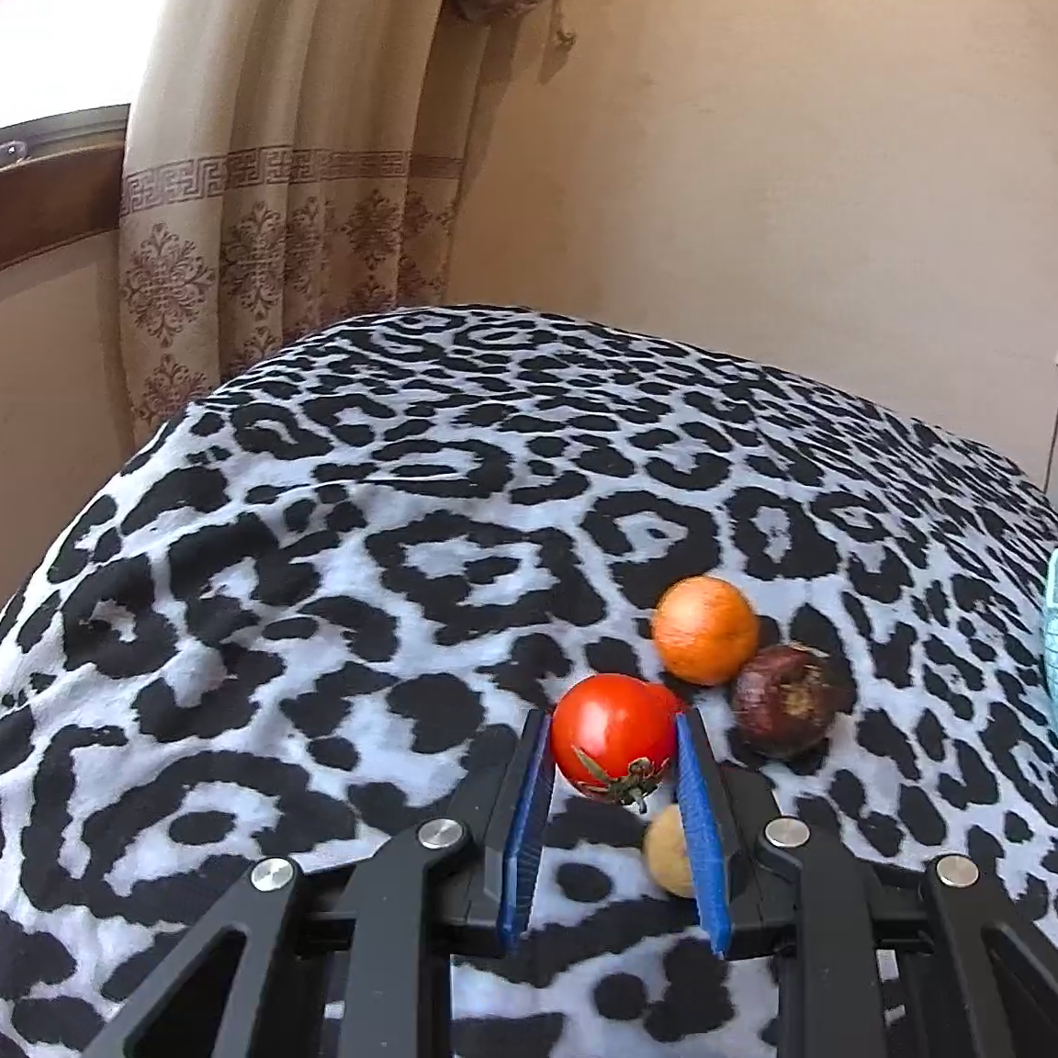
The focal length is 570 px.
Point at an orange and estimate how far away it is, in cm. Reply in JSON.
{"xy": [704, 630], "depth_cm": 19.7}
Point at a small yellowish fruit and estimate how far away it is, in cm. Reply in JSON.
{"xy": [670, 849], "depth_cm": 14.2}
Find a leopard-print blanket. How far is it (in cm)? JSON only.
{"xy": [253, 573], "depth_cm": 19.2}
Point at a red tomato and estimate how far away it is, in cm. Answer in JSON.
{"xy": [615, 740], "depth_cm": 10.9}
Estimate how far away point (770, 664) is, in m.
0.191
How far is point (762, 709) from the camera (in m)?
0.185
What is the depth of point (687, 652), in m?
0.198
